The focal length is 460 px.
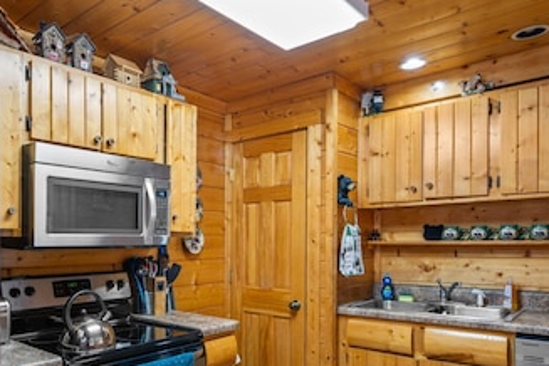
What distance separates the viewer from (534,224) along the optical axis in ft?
10.4

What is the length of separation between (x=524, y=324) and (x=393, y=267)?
1070 millimetres

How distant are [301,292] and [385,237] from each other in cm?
82

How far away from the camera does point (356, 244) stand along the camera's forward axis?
316 cm

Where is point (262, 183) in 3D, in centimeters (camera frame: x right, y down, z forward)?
(-11, 2, 345)

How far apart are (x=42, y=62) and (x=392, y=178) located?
7.75ft

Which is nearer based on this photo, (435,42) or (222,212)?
(435,42)

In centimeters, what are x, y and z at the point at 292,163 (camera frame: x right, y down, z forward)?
(10, -11, 333)

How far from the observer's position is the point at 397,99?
357 cm

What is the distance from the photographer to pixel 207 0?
1994 mm

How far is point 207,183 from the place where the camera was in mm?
3428

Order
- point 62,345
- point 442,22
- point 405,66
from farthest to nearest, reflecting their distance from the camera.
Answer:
point 405,66, point 442,22, point 62,345

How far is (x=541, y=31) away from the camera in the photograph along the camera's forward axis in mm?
2940

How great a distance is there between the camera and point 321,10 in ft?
7.08

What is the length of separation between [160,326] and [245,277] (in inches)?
48.0

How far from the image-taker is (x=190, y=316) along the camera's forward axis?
8.57ft

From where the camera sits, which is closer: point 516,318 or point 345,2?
point 345,2

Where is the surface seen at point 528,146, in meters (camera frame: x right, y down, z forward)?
(1.40, -0.17, 3.08)

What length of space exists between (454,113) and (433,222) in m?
0.72

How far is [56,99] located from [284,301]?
200 centimetres

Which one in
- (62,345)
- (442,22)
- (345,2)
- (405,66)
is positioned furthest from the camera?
(405,66)

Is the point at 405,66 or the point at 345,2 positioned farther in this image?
the point at 405,66

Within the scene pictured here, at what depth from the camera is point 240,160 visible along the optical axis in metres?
3.57
